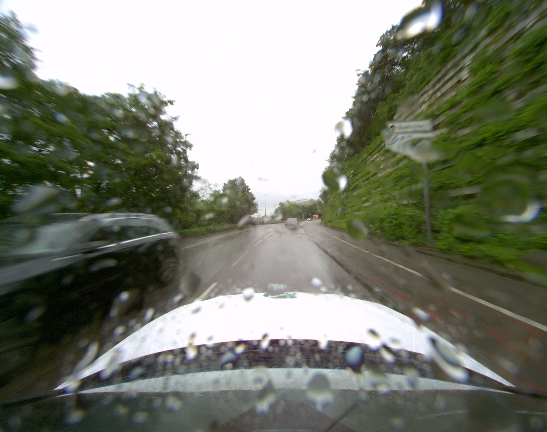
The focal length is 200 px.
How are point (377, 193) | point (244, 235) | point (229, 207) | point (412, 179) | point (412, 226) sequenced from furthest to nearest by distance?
point (229, 207) → point (244, 235) → point (377, 193) → point (412, 179) → point (412, 226)

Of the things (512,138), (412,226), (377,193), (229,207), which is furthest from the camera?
(229,207)

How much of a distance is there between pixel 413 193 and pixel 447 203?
6.13 feet

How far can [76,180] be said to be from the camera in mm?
6448

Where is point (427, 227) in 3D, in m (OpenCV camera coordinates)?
(6.00, 0.51, 8.17)

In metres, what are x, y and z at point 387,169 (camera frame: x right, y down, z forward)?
(7.18, -2.90, 13.31)

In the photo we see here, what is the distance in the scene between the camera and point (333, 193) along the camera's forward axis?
3396 centimetres

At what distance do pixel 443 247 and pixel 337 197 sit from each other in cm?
2309

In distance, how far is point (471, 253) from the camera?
16.7 ft

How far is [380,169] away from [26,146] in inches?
692

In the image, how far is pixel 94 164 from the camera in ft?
23.9

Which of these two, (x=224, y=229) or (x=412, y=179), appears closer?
(x=412, y=179)

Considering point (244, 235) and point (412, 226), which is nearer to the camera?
point (412, 226)

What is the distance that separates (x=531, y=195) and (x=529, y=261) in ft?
5.60

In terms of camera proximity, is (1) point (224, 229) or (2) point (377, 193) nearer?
(2) point (377, 193)

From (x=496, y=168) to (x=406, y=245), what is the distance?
3.31 meters

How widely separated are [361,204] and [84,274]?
18.5 metres

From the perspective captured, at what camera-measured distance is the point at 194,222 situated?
18.0 m

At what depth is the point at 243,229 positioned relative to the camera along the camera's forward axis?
26.8 meters

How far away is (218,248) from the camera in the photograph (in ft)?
33.4

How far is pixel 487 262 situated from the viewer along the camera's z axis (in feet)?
15.6

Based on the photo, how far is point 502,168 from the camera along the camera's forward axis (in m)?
5.46

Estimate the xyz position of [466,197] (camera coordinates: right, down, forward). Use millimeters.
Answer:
(6517, -576, 7069)
